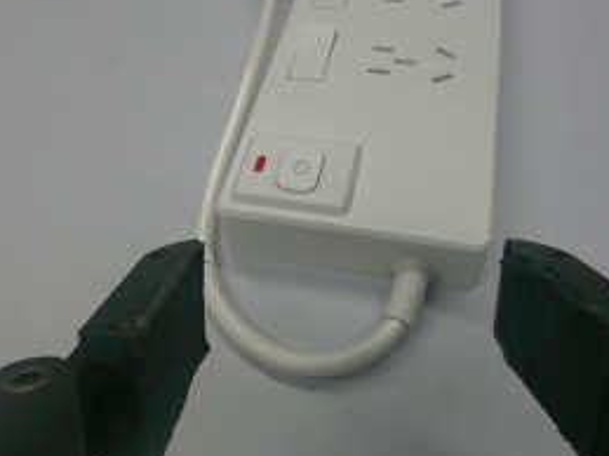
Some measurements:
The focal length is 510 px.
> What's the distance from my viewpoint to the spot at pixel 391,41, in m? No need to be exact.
0.20
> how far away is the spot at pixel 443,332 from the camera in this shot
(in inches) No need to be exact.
6
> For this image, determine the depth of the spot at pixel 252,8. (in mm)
264
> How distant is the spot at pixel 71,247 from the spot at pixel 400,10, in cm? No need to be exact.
16
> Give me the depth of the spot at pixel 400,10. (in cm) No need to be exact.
21
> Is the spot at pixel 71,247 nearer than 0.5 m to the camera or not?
yes
